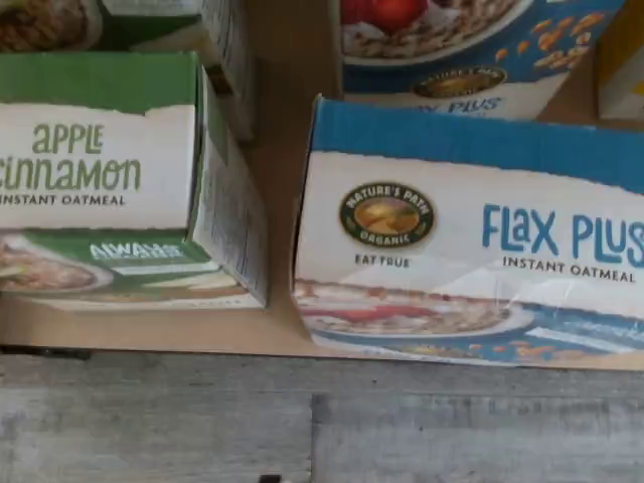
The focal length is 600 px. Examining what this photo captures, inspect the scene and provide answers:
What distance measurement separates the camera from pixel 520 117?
0.379 m

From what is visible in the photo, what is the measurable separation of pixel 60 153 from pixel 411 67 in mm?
177

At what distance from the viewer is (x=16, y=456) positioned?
1.497 feet

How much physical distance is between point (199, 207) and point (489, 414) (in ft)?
1.074

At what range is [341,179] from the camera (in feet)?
0.624

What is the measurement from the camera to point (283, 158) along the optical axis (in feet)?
1.311

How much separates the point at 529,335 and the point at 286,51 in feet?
0.880

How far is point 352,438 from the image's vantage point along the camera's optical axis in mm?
449

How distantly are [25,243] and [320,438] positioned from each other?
307 millimetres

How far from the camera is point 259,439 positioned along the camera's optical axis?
17.78 inches

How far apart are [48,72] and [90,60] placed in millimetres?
14

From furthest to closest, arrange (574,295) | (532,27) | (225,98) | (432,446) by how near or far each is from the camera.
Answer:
(432,446)
(225,98)
(532,27)
(574,295)

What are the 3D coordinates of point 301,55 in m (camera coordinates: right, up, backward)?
(-0.020, 0.133, -0.411)

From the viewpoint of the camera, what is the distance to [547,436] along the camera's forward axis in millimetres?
445

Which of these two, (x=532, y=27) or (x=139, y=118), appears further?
(x=532, y=27)

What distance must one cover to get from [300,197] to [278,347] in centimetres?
20.9

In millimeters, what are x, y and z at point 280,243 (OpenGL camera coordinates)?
(-33, 6, -391)

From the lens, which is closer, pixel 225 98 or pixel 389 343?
pixel 389 343

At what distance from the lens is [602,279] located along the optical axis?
0.593 feet

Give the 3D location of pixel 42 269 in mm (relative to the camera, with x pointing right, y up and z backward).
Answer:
(-105, -6, -223)

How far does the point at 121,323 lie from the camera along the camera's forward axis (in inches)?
15.28

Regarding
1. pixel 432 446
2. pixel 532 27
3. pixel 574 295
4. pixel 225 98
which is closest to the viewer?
pixel 574 295
